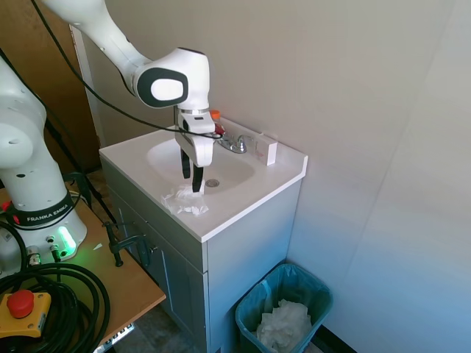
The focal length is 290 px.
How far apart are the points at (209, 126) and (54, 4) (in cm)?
35.2
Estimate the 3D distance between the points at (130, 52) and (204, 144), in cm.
27.1
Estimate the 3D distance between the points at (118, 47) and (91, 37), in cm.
5.7
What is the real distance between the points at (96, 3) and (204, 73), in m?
0.241
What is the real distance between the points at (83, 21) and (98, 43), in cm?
8.9
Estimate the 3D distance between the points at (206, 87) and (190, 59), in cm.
7.3
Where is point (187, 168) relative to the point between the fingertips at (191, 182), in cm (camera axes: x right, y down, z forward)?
-1.6, -4.0, 2.1
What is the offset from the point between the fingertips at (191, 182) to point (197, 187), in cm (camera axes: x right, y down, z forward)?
2.2, 1.1, -4.3
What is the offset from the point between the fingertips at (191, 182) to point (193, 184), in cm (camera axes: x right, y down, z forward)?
1.2, 0.3, -5.2
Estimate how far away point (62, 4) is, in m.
0.480
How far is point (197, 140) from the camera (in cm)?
66.8
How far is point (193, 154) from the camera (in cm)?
69.9
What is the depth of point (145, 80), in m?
0.599
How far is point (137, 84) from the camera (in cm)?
61.0
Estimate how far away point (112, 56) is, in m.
0.648
